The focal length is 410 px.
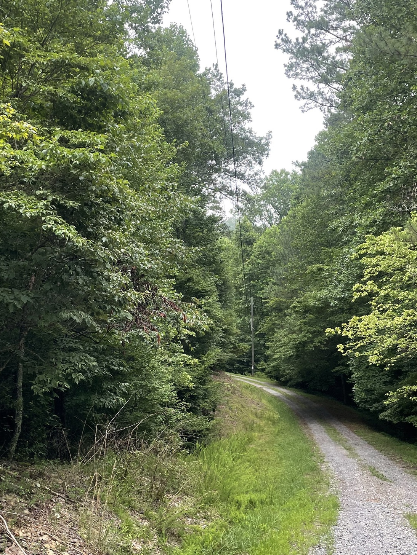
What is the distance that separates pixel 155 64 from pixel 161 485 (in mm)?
17639

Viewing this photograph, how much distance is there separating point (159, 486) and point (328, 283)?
12.1 meters

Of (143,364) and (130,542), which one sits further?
(143,364)

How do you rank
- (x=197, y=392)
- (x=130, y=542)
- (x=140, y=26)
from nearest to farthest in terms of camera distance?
(x=130, y=542) < (x=197, y=392) < (x=140, y=26)

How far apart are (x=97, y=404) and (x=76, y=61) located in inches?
273

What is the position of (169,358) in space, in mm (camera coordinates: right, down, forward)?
(-984, 1981, 9792)

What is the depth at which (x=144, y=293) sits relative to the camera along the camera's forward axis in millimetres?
7454

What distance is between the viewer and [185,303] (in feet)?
27.1

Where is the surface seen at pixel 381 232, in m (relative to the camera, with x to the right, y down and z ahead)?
(5.72, -1.48, 14.23)

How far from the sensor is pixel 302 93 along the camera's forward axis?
2645cm

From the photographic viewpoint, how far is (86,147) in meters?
6.12

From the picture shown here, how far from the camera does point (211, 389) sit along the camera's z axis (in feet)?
49.4

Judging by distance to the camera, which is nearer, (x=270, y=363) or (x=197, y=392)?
(x=197, y=392)

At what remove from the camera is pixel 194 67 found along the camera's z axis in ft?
75.4

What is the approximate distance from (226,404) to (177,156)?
12.2 metres

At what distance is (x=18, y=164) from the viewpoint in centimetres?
535

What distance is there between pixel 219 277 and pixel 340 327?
6.25 metres

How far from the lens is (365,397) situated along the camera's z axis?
743 inches

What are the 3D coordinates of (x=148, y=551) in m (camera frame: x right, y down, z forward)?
(-0.88, 3.96, 5.67)

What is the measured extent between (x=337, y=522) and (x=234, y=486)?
243 centimetres

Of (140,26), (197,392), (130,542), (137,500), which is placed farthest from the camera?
(140,26)

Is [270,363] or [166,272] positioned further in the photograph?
[270,363]

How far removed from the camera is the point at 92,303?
6.69 m
